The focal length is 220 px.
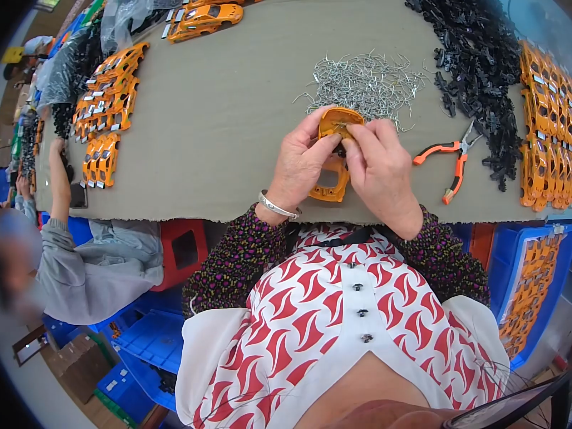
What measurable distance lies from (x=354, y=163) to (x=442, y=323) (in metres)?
0.212

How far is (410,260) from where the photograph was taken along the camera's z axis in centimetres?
26.9

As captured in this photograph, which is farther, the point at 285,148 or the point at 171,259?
the point at 171,259

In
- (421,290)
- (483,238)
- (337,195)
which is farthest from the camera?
(483,238)

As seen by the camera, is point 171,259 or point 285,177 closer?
point 285,177

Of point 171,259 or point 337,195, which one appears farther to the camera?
point 171,259

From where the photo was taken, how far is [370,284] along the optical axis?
0.773ft

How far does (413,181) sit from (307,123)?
19.6 cm

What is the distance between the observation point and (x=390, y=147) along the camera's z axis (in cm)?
21.1

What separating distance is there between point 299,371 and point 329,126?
0.901 ft

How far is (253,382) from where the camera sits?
0.501ft

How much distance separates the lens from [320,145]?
0.250 meters

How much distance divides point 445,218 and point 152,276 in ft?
2.432

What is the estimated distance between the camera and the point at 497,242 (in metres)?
0.385

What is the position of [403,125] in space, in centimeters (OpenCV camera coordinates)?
(18.2, -14.1, 29.2)

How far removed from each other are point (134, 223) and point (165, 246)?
0.175 m

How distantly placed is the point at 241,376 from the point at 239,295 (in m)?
0.154

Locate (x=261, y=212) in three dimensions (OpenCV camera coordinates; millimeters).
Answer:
(-30, -2, 274)

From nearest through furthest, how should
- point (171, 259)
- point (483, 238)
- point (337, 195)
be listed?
point (337, 195), point (483, 238), point (171, 259)

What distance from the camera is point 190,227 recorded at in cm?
93.5

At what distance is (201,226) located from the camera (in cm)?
97.2

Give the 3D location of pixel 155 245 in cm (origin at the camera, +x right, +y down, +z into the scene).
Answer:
(-47.7, 11.1, 69.5)

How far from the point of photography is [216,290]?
0.284m
